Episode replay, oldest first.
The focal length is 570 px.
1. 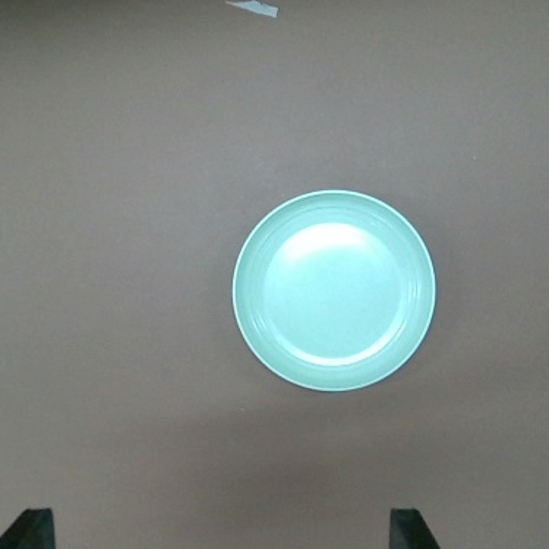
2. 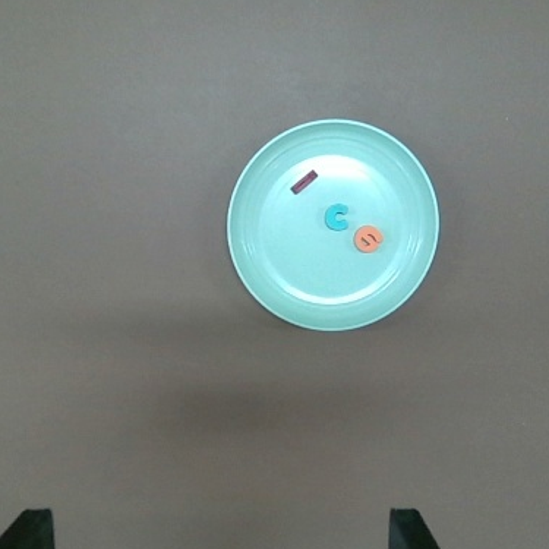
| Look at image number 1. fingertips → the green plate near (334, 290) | 42.2 cm |
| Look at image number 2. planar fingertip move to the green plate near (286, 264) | 3.6 cm right, 6.9 cm up |
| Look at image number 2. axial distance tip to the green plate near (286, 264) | 39.8 cm |
